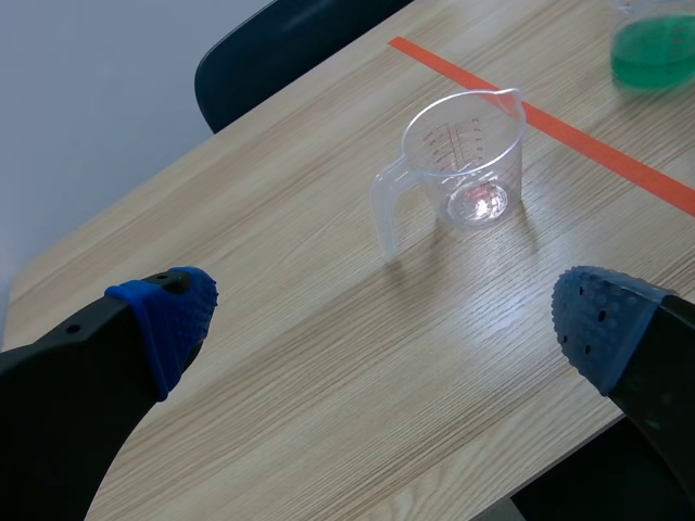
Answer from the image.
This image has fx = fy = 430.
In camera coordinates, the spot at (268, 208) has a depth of 49.5 centimeters.
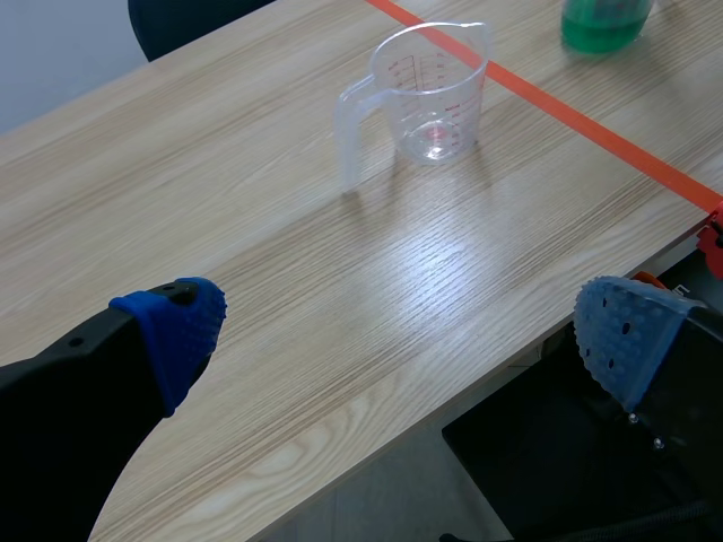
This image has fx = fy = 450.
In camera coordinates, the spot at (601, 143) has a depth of 37.2 centimeters.
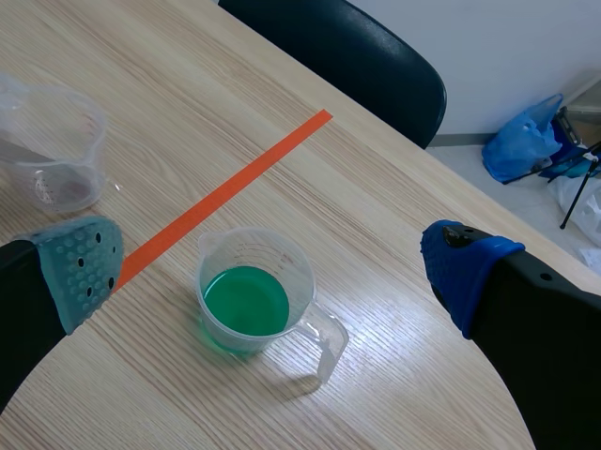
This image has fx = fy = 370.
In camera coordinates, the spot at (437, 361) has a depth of 38.5 centimeters.
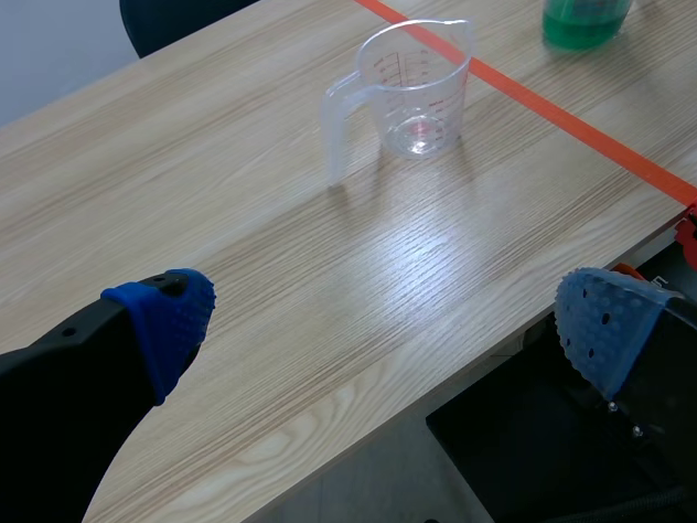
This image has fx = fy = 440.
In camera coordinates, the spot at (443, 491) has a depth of 89.5 centimeters.
